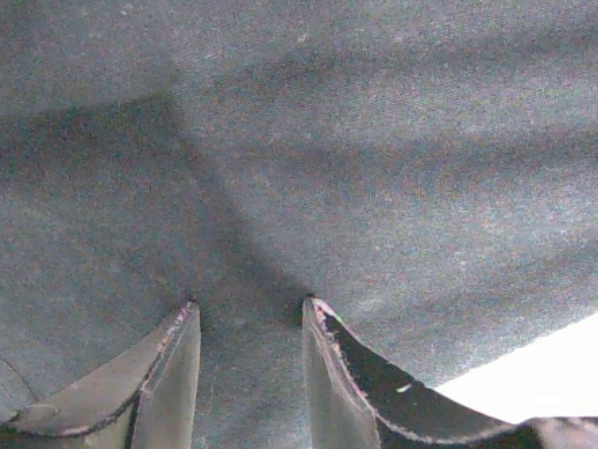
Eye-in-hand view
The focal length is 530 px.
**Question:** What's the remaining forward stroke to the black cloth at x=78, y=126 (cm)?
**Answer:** 1.8 centimetres

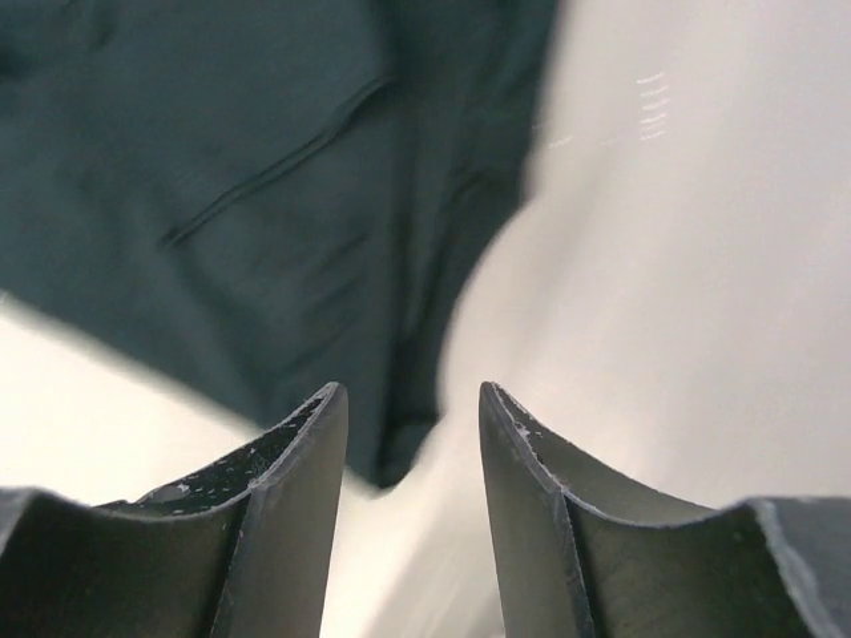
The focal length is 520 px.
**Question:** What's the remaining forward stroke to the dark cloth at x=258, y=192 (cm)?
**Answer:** 15.3 centimetres

